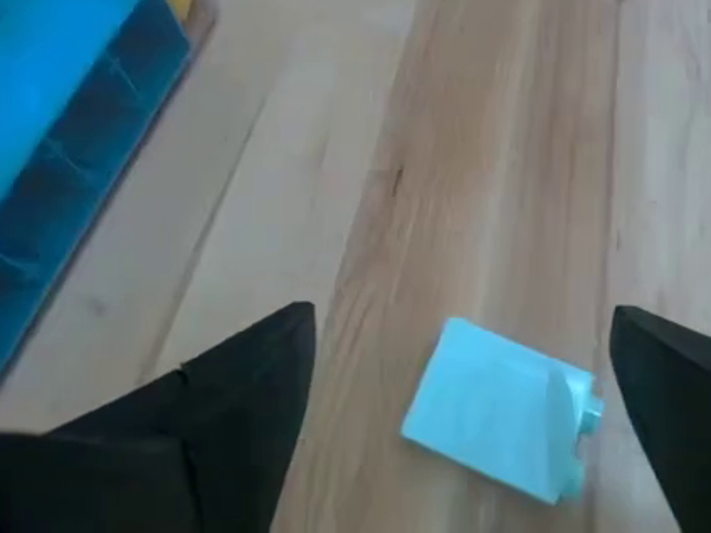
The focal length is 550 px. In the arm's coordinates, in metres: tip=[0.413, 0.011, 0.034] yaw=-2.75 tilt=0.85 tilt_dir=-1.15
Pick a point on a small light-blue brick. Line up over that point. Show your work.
Small light-blue brick: at (501, 412)
Going straight down, the gripper lands at: (459, 366)
Offset right in the picture ~ 0.010 m
Offset up in the picture ~ -0.011 m
Picture right, in the arm's axes = (cos(yaw), sin(yaw)) = (cos(-2.75), sin(-2.75)) = (-0.924, -0.382)
Picture up, in the arm's axes = (-sin(yaw), cos(yaw)) = (0.382, -0.924)
Move = offset right * picture right + offset up * picture up = 0.010 * (-0.924, -0.382) + (-0.011) * (0.382, -0.924) = (-0.013, 0.006) m
Goal = tip + move = (0.413, 0.011) + (-0.013, 0.006) = (0.400, 0.017) m
Length of the move = sqrt((-0.013)**2 + 0.006**2) = 0.014 m
Already lined up (within 0.02 m)? 0.014 < 0.02, so yes
